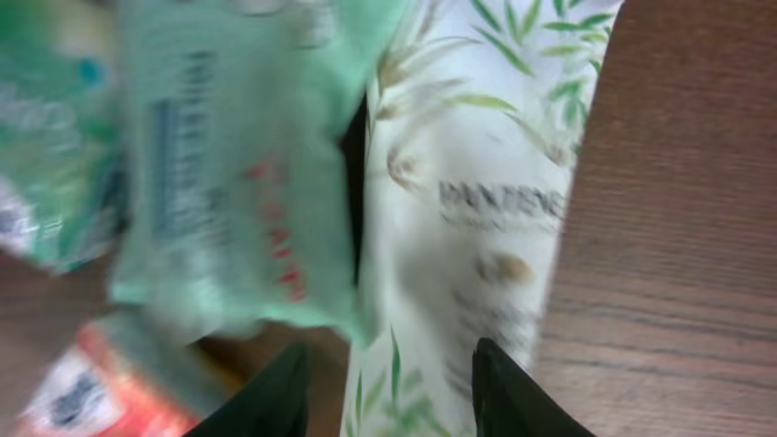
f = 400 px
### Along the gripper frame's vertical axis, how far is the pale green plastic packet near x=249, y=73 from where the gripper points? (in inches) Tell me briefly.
Go 2.5 inches up.

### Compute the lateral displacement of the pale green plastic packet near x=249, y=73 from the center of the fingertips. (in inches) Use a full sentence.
Laterally, the pale green plastic packet near x=249, y=73 lies away from the gripper tips by 1.2 inches left.

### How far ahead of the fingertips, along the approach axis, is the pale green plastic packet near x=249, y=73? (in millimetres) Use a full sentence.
The gripper's remaining advance to be level with the pale green plastic packet near x=249, y=73 is 19 millimetres.

